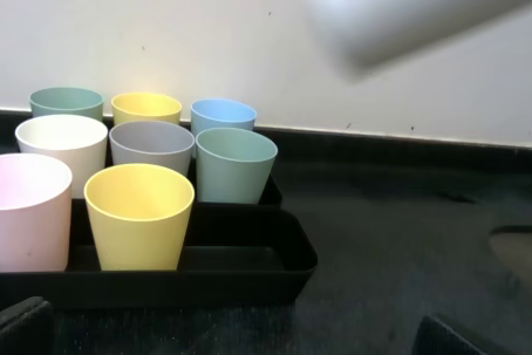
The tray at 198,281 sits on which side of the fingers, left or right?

left

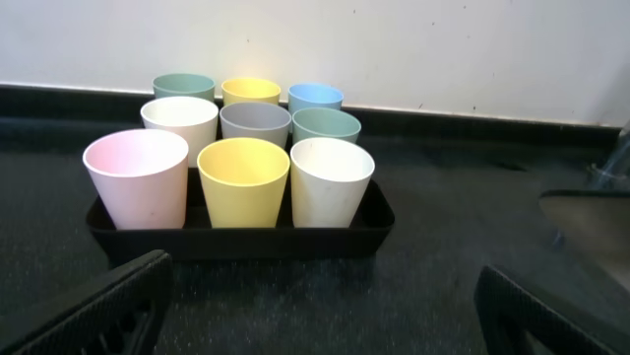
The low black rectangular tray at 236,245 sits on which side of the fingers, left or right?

left

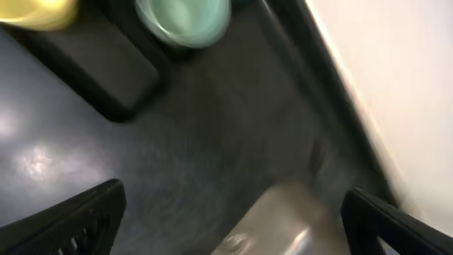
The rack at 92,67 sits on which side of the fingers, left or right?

left

